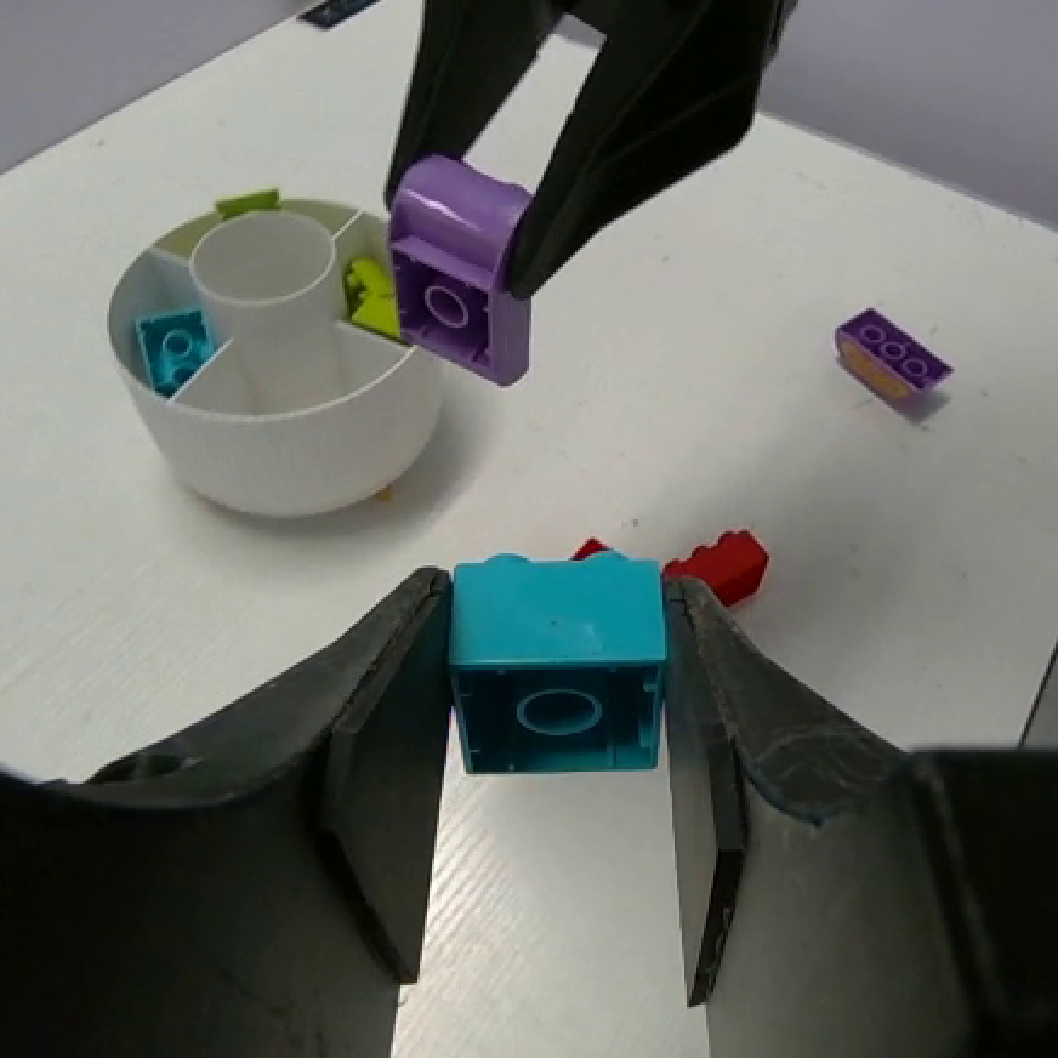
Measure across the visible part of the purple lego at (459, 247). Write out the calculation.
Actual size ~ 5.2 cm
Endpoints: (459, 161), (459, 362)
Size in the image = 362 - 161 = 201 px
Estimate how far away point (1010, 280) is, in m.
0.63
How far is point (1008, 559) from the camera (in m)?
0.49
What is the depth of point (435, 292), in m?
0.24
